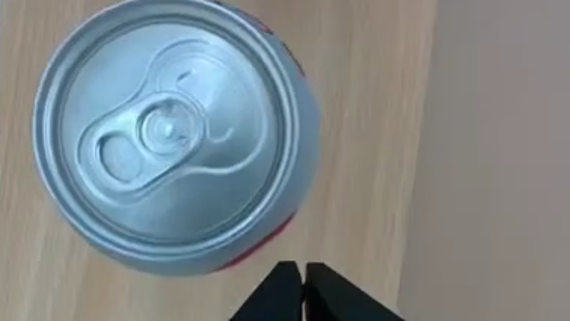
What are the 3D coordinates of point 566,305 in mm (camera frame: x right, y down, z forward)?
(162, 84, 284)

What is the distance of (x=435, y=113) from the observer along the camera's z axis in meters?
0.296

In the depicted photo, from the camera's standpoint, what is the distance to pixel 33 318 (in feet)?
0.743

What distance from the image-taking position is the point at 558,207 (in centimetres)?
29.0

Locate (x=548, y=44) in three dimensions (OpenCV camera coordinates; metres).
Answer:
(0.153, -0.067, 0.300)

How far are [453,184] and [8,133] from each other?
23.7cm

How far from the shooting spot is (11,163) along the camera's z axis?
0.211m

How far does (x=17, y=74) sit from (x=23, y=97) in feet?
0.034

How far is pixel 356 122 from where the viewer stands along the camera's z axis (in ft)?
0.698

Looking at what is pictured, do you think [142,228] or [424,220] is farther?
[424,220]

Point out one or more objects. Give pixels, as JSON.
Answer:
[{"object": "silver Coke can", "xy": [172, 134]}]

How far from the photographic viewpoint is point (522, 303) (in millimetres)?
284

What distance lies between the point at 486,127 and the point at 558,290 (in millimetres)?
103

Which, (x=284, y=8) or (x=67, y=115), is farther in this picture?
(x=284, y=8)

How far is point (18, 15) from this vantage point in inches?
8.37

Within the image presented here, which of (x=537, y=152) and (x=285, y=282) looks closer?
(x=285, y=282)

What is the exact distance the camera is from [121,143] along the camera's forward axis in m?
0.107
